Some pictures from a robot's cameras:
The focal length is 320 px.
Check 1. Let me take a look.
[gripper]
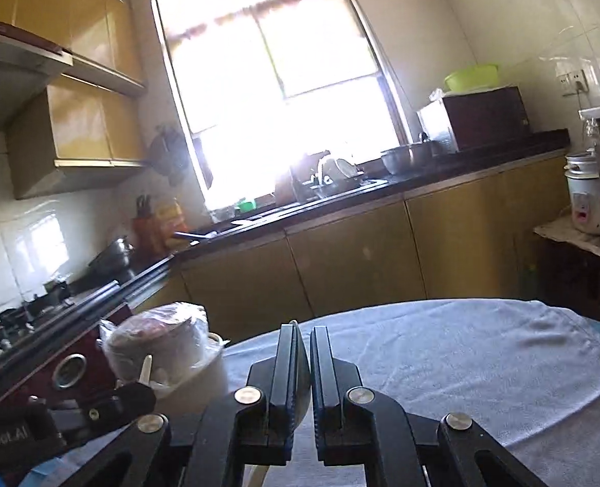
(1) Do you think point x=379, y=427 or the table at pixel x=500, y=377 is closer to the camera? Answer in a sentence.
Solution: It's point x=379, y=427.
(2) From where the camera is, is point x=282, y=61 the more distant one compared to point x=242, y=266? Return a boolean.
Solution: true
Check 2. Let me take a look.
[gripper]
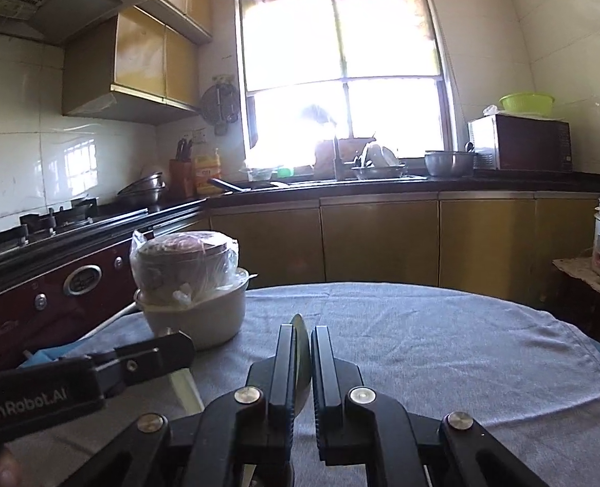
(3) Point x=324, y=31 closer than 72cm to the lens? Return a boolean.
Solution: false
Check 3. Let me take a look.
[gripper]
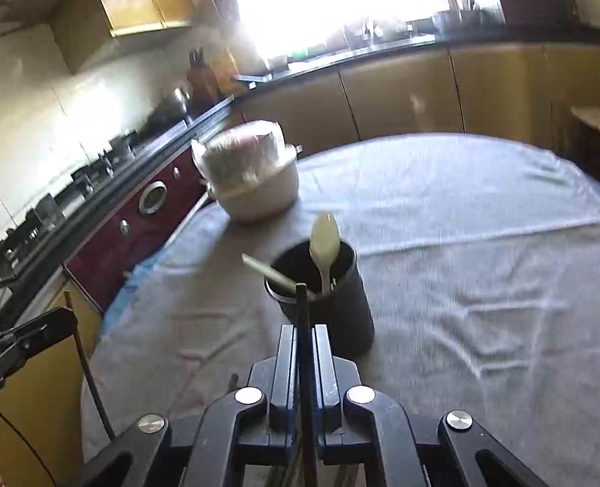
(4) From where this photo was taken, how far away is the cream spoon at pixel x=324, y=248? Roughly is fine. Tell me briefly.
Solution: 28cm.
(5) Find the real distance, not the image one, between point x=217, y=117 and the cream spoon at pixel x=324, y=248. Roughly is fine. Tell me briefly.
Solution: About 94cm, straight-line.
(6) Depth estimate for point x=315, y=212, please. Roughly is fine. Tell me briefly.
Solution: Depth: 54cm.
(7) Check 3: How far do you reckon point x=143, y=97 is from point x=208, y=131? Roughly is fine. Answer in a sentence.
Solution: I'd say 78cm.
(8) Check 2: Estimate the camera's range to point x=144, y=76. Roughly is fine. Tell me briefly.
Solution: Around 110cm.
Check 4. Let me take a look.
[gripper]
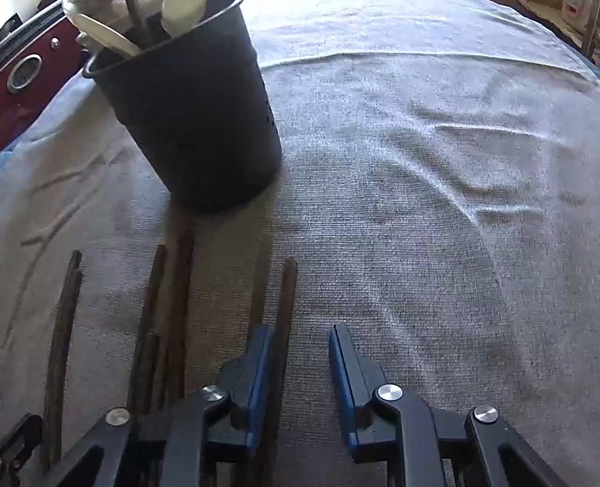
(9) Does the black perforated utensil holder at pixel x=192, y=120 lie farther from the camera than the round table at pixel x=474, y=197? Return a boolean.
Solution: false
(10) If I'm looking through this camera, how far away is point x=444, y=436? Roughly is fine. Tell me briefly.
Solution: Depth: 6cm.
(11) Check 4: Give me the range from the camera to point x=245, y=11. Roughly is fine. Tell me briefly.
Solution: Approximately 38cm.
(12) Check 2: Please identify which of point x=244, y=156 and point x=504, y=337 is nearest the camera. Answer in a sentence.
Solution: Pretty sure it's point x=504, y=337.
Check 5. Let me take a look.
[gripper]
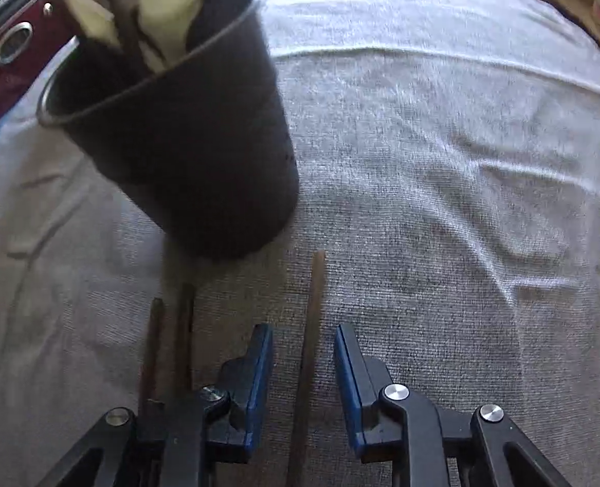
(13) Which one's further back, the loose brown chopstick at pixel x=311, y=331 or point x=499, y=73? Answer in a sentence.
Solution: That's point x=499, y=73.
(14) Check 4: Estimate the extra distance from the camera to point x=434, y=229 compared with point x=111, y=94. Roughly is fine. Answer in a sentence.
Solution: I'd say 4cm.
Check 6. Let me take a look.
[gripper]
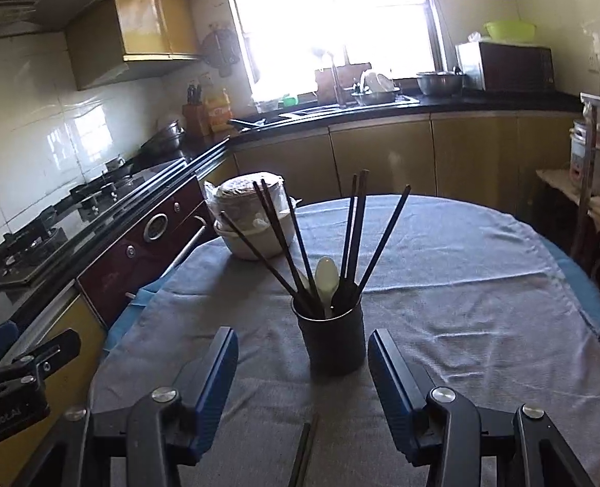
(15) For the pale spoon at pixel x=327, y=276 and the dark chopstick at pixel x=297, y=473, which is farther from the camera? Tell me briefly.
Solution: The pale spoon, I'd say.
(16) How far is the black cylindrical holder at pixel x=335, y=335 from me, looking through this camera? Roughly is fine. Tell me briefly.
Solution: Looks like 34cm.
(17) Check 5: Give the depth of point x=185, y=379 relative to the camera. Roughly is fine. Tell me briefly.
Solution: Depth: 13cm.
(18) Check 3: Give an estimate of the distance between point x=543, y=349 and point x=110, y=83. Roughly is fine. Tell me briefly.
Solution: Close to 175cm.
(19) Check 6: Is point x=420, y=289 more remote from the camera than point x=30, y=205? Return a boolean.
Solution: false
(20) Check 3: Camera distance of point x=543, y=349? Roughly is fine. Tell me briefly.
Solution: Estimated at 21cm.
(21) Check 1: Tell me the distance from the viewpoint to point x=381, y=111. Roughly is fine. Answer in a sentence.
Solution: The camera is 162cm from point x=381, y=111.
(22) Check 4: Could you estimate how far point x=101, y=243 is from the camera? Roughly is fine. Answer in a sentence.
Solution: The camera is 18cm from point x=101, y=243.
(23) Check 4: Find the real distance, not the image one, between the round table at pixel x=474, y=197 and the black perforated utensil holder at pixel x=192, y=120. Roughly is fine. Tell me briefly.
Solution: 15cm or so.
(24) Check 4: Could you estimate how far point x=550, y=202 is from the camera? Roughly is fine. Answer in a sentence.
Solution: It's 14cm away.
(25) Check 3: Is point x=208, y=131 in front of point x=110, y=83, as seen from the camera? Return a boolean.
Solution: true
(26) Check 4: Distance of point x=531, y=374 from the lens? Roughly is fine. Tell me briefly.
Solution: Approximately 10cm.
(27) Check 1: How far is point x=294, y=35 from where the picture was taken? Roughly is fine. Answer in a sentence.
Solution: That's 152cm.
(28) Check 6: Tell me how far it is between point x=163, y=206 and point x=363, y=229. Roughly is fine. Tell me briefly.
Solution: Best guess: 54cm.
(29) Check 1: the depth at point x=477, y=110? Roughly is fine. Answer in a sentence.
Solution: It's roughly 112cm from the lens.
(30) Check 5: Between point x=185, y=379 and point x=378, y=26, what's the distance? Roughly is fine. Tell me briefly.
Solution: Close to 29cm.
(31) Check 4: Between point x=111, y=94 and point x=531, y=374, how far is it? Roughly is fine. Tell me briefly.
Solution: Approximately 22cm.
